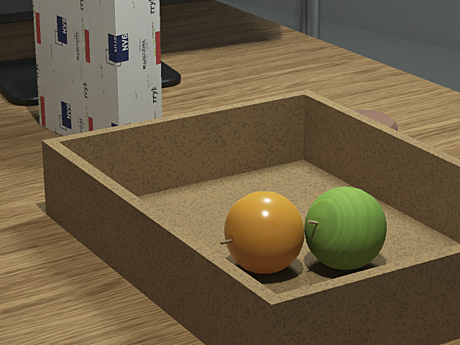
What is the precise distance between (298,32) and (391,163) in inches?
25.63

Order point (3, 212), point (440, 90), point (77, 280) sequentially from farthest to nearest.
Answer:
1. point (440, 90)
2. point (3, 212)
3. point (77, 280)

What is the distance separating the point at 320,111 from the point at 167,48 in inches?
19.77

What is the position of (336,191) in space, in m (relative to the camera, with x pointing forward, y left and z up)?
(1.144, -0.091, -0.016)

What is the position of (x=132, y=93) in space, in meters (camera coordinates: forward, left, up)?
(1.403, 0.101, 0.083)

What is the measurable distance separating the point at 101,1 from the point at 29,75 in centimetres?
33.2

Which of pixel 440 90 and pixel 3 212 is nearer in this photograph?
pixel 3 212

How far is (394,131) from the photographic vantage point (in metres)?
1.28

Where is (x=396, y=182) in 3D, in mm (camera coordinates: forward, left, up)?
(1281, -158, -10)

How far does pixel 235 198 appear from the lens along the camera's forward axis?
51.83 inches

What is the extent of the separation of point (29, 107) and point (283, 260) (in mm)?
563

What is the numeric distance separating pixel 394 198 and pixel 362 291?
316 millimetres

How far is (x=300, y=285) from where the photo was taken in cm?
113.5

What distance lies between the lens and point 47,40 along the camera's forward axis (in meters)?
1.48

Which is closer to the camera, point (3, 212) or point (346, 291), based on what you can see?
point (346, 291)

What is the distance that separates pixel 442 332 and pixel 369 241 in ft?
0.39

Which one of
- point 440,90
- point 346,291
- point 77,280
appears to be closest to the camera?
point 346,291

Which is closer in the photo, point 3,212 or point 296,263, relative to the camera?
point 296,263

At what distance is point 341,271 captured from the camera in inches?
45.70

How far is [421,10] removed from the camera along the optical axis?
15.157 feet

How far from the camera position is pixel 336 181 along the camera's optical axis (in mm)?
1358

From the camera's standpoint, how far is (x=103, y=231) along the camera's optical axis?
3.858ft

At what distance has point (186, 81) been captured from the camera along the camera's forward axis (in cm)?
168.8
